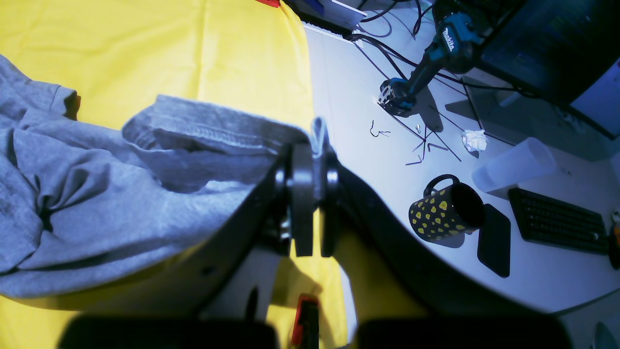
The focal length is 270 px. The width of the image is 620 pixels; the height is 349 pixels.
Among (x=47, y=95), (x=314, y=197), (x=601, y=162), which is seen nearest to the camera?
(x=314, y=197)

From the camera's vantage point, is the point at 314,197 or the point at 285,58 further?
the point at 285,58

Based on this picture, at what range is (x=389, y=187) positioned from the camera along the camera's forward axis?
52.3cm

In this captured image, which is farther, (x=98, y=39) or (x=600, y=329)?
(x=600, y=329)

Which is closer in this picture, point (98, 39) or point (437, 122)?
point (98, 39)

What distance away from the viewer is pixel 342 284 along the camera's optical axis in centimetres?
39.1

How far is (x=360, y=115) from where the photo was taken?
1.905ft

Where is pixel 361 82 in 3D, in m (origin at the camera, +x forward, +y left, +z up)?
(0.634, -0.120, 0.221)

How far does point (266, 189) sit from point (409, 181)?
0.52 meters

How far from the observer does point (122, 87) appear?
0.39 meters

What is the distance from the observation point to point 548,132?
99.9cm

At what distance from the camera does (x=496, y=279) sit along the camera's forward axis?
53.8cm

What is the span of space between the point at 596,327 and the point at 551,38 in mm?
665

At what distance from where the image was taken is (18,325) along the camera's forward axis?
245 mm

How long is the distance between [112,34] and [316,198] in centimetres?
50.7

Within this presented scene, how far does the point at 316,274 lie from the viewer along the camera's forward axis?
383 mm

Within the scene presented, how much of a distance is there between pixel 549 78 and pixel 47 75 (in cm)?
90.9

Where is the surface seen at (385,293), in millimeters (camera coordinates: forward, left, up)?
(63, -18, -28)

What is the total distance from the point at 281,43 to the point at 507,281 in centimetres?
69.1

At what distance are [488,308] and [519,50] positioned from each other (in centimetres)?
66.7

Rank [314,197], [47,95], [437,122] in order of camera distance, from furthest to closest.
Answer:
[437,122] > [47,95] > [314,197]

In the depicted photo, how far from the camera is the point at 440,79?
81.3 centimetres

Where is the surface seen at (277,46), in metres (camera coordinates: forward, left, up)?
(0.562, 0.072, 0.273)
